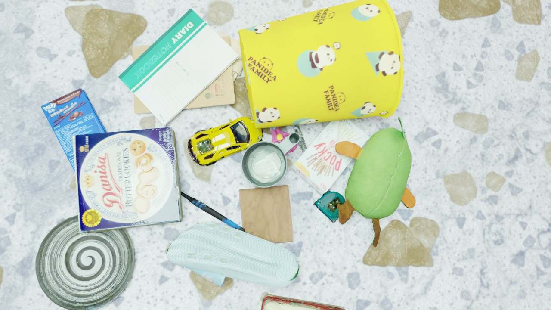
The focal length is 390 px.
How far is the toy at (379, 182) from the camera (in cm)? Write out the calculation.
Opposite edges: (399, 118), (375, 246)
Actual size ≈ 25.7 cm
Size in the image = √((399 − 375)² + (246 − 118)²) = 130 px
Depth = focal length × actual size ÷ size in the image = 390 × 25.7 ÷ 130 = 77.1 cm
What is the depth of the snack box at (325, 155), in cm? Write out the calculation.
Opposite edges: (355, 125), (308, 182)
Actual size ≈ 15.2 cm
Size in the image = √((355 − 308)² + (182 − 125)²) = 74 px
Depth = focal length × actual size ÷ size in the image = 390 × 15.2 ÷ 74 = 80.1 cm
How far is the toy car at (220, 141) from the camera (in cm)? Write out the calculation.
Opposite edges: (192, 158), (261, 128)
Actual size ≈ 15.2 cm
Size in the image = √((261 − 192)² + (158 − 128)²) = 75 px
Depth = focal length × actual size ÷ size in the image = 390 × 15.2 ÷ 75 = 79.0 cm
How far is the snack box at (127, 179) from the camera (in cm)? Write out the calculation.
Opposite edges: (76, 183), (178, 175)
Actual size ≈ 19.3 cm
Size in the image = √((178 − 76)² + (183 − 175)²) = 102 px
Depth = focal length × actual size ÷ size in the image = 390 × 19.3 ÷ 102 = 73.8 cm
